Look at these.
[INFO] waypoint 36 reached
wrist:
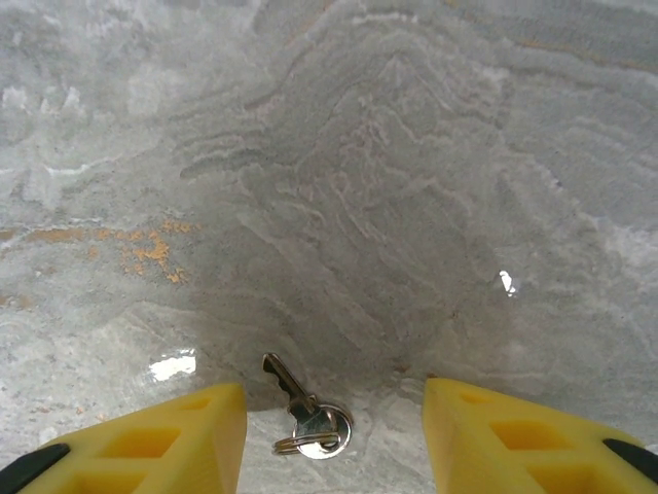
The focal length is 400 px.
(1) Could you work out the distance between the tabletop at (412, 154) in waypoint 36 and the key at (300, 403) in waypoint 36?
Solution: 2.4 inches.
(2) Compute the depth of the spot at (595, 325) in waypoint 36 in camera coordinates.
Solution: 3.4 inches.
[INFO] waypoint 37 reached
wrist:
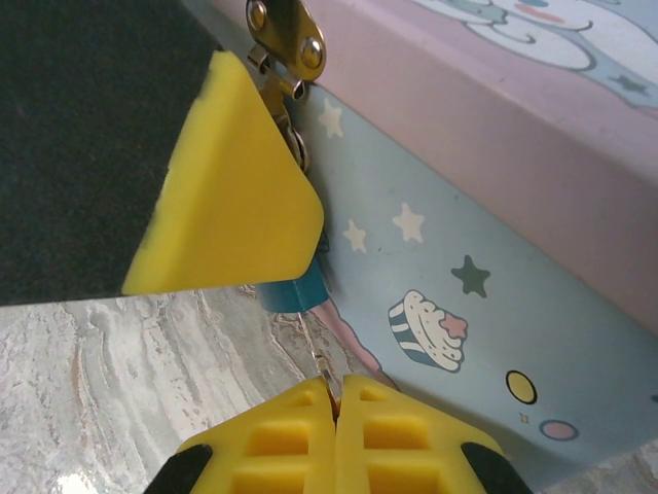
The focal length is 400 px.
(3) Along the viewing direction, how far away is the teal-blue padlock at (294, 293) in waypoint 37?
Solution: 3.8 inches.
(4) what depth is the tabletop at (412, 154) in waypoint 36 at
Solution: 3.0 inches.
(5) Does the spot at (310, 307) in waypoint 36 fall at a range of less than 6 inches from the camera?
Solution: Yes.
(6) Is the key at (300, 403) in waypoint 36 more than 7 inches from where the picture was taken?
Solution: No.
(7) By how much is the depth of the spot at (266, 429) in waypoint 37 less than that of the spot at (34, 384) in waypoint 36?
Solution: 1.0 inches.
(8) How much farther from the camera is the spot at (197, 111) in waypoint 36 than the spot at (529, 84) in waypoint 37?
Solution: 1.0 inches.
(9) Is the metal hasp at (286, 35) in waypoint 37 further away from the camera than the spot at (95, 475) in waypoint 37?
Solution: No.
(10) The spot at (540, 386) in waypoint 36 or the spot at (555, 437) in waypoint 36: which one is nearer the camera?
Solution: The spot at (555, 437) in waypoint 36.
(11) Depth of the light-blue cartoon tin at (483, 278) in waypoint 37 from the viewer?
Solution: 2.6 inches.
